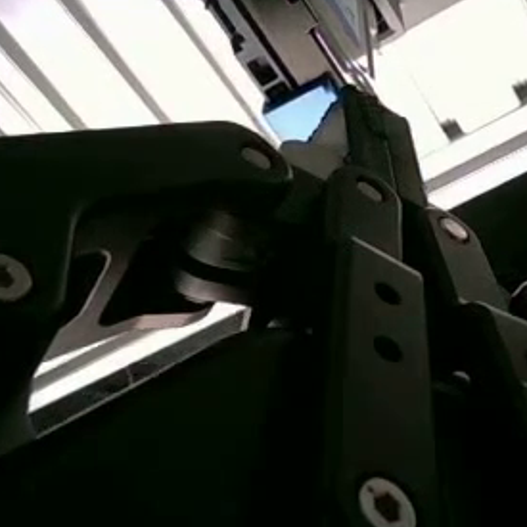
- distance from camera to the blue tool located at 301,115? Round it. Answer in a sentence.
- From the look of it, the blue tool located at 301,115 is 8 inches from the camera.
